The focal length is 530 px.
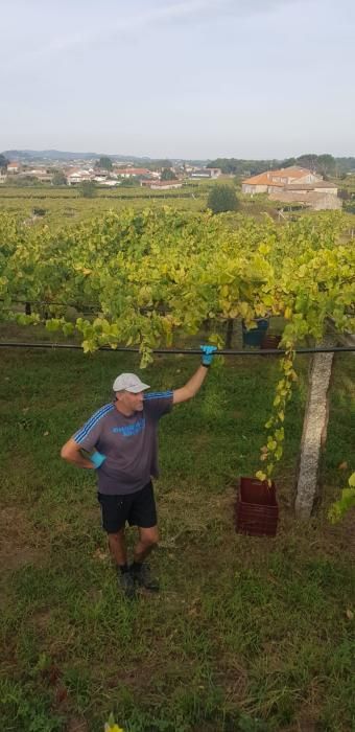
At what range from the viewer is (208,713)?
370cm

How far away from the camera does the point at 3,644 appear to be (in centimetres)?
424

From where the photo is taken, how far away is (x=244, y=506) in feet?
17.8

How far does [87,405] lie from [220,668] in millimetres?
5130

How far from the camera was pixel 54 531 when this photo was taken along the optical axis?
219 inches

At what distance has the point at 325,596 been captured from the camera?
472 cm

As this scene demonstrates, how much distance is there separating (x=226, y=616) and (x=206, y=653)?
1.32 ft

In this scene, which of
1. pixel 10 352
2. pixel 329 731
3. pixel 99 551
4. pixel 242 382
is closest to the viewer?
pixel 329 731

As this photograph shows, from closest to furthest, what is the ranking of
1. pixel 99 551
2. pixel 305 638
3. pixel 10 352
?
pixel 305 638, pixel 99 551, pixel 10 352

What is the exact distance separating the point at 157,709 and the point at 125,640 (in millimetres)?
616

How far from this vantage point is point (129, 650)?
4.16 metres

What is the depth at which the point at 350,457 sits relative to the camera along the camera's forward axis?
23.3 ft

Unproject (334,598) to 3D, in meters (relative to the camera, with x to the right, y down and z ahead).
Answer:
(1.38, 2.04, 4.69)

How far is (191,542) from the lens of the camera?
5480 millimetres

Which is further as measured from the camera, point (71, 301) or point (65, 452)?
point (71, 301)

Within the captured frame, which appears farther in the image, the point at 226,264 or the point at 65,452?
the point at 226,264

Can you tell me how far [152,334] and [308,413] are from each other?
6.30ft

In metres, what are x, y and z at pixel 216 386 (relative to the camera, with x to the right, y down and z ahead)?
(0.68, 0.35, 9.31)

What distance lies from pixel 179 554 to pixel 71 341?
9151mm

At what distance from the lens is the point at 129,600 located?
15.1 feet

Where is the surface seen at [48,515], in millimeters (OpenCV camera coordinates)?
(-1413, 1630, 5855)

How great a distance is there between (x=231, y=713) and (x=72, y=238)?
1319 cm

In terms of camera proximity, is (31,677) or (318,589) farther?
(318,589)
